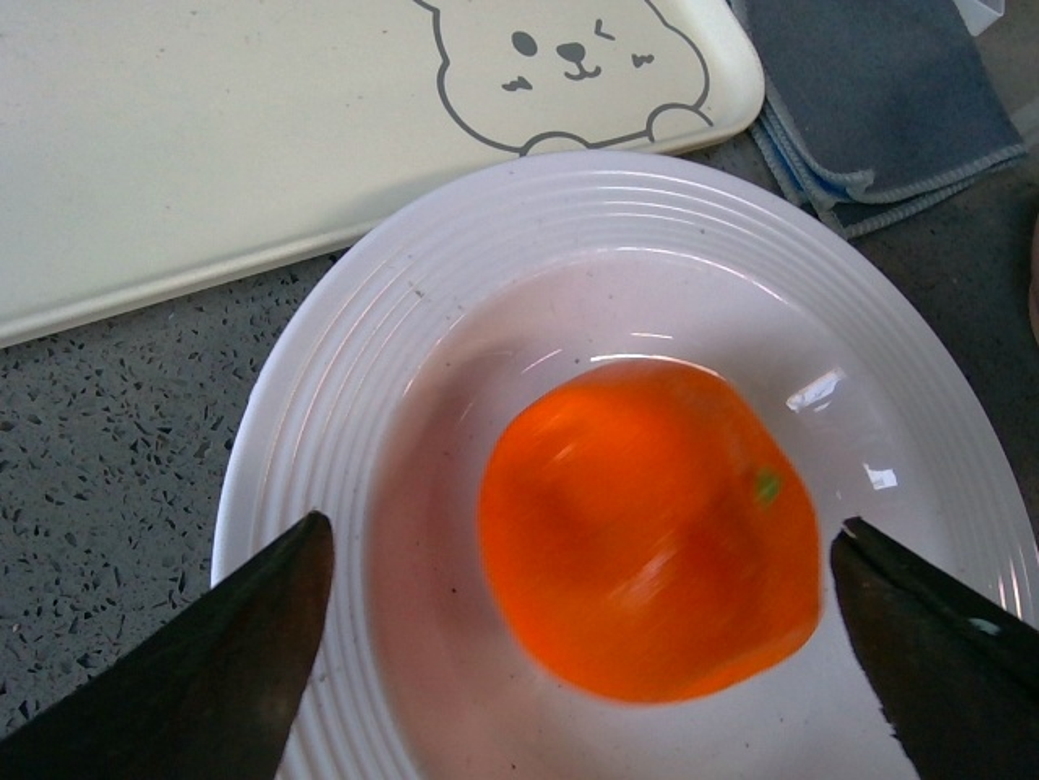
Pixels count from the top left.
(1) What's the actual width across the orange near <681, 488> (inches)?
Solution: 2.7 inches.
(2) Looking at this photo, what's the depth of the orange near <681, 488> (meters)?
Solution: 0.124 meters.
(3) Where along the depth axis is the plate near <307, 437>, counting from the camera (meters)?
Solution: 0.136 meters.
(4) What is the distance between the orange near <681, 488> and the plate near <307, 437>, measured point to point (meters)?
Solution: 0.077 meters.
